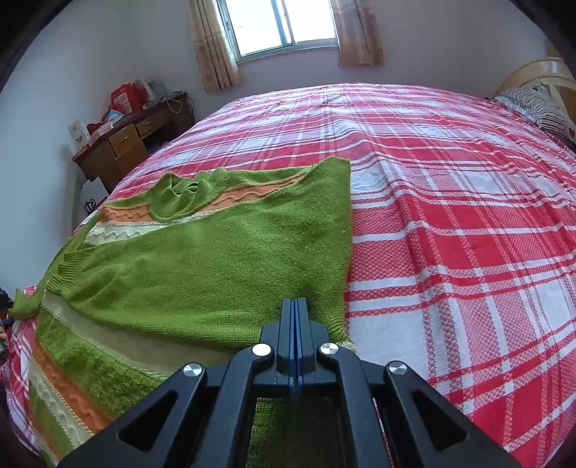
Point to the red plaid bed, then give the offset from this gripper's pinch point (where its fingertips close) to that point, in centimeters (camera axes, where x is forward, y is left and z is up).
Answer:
(449, 215), offset (1.2, -12.7, 6.2)

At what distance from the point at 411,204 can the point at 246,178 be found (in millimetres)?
177

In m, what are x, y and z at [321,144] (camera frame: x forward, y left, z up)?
(0.270, -0.043, 0.137)

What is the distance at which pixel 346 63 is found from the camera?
4.046 ft

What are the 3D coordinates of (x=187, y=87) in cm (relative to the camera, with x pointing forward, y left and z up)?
(154.2, 97.6, 153.8)

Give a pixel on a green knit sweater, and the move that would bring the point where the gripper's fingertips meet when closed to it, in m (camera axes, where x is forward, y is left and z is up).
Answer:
(215,259), offset (0.033, 0.057, 0.027)

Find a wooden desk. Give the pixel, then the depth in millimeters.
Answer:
(126,140), 1098 millimeters

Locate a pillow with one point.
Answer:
(540, 104)

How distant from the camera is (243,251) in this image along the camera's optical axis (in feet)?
0.527

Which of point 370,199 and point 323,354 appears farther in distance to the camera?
point 370,199

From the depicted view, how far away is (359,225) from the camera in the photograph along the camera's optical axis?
159 mm

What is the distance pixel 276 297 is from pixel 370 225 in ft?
0.281

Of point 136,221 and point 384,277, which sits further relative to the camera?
point 136,221

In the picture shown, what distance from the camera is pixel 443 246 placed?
12.4cm

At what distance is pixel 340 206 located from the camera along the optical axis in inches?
6.41

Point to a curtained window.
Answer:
(277,25)

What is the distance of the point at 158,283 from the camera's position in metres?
0.159

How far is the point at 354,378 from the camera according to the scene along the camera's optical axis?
6.1cm

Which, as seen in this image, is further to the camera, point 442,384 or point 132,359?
point 132,359

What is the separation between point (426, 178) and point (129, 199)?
405 millimetres

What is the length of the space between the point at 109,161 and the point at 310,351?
170.0cm

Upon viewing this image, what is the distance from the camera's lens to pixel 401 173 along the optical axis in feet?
0.605
